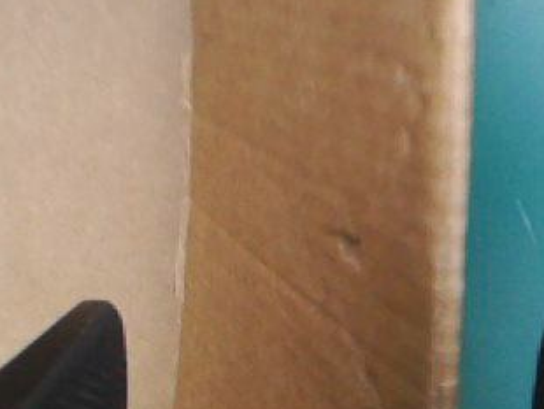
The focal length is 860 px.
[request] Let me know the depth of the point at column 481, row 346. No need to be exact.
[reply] The range from the camera to the point at column 481, row 346 is 21 cm.
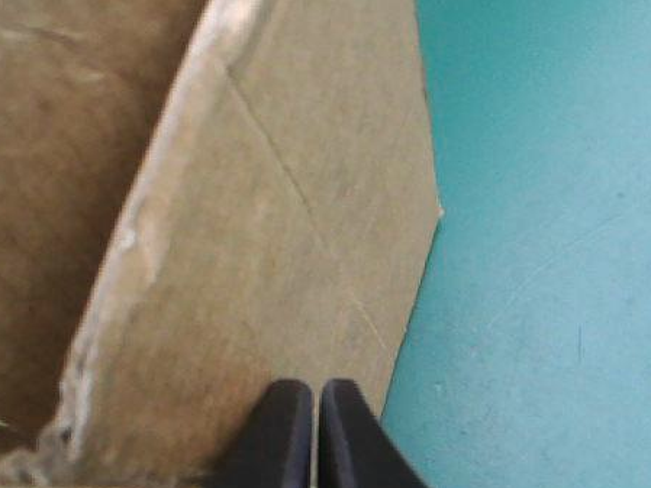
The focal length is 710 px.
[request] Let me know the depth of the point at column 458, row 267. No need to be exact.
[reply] The range from the camera to the point at column 458, row 267 is 25 cm.
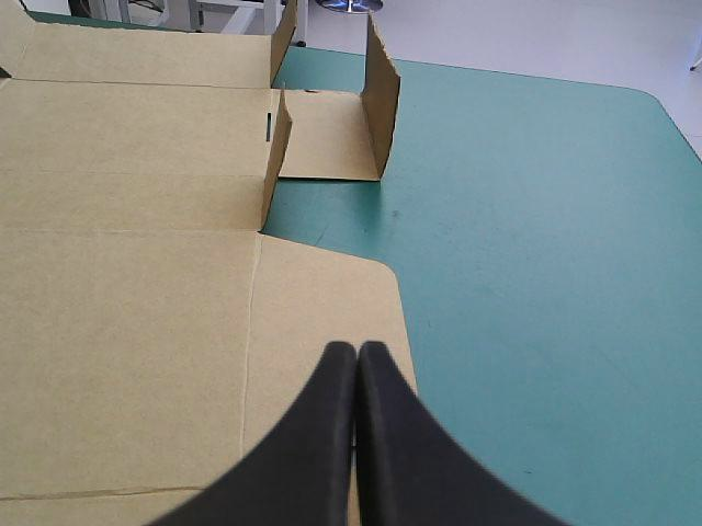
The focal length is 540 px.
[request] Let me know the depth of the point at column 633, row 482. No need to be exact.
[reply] The range from the camera to the point at column 633, row 482 is 29 cm.
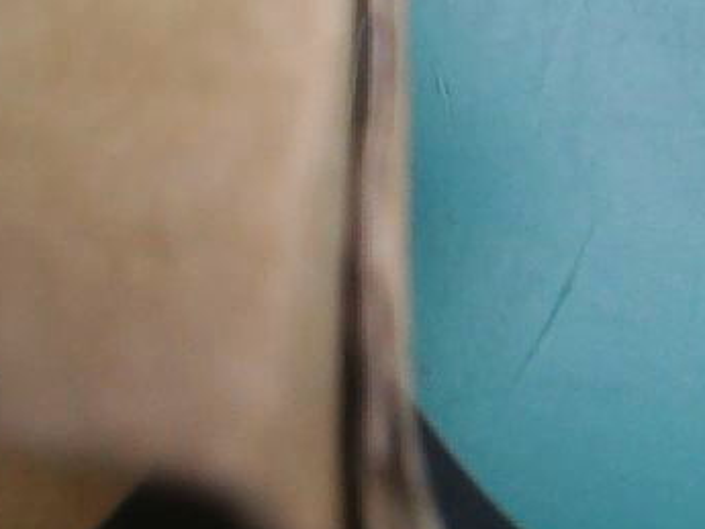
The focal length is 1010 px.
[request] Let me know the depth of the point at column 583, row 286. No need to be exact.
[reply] The range from the camera to the point at column 583, row 286 is 23 cm.
